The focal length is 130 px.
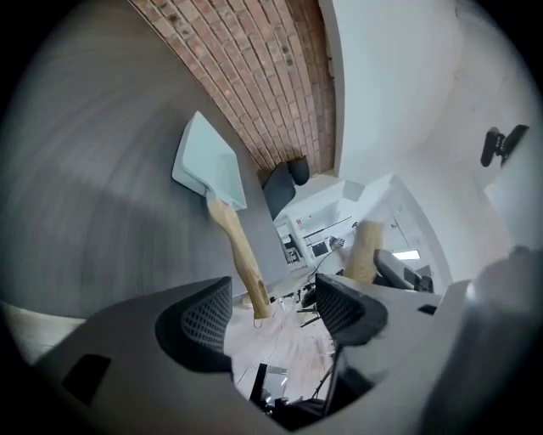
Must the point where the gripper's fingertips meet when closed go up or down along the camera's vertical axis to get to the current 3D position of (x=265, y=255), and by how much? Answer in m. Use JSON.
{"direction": "down", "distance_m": 0.057}

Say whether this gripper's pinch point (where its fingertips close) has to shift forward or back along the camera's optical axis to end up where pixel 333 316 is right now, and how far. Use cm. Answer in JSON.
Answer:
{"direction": "back", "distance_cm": 4.8}

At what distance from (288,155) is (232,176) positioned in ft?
2.662

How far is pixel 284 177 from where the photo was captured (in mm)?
982

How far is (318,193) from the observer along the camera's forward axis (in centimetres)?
126.9

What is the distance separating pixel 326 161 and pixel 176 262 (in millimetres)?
1354

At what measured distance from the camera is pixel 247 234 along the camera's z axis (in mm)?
297

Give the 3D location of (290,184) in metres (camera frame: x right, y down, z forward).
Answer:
(0.155, -0.274, 1.125)

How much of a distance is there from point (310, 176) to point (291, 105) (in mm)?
775

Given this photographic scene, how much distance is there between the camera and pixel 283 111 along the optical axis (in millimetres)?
655

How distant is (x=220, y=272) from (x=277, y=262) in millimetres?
270

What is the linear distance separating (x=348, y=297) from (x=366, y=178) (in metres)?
1.479

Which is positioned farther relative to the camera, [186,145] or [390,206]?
[390,206]

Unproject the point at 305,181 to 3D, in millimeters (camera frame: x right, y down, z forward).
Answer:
(307, -321, 1170)

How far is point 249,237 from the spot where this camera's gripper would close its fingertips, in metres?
0.200

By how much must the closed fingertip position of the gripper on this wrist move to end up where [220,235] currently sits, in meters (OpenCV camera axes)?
(-0.096, -0.019, 0.093)

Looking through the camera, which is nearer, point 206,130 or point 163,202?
point 163,202

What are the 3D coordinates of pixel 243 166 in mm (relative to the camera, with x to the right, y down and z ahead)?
(-127, -209, 528)

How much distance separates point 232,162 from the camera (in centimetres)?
31.3

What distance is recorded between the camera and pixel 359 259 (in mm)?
135

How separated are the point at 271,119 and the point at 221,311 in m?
0.891

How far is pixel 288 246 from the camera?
3.974 ft

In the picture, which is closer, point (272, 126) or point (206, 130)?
point (206, 130)

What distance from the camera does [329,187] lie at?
4.084ft

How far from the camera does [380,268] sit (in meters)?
0.126

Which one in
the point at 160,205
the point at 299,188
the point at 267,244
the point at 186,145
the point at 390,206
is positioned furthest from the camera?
the point at 390,206

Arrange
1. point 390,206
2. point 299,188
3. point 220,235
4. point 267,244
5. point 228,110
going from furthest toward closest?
point 390,206
point 299,188
point 228,110
point 267,244
point 220,235
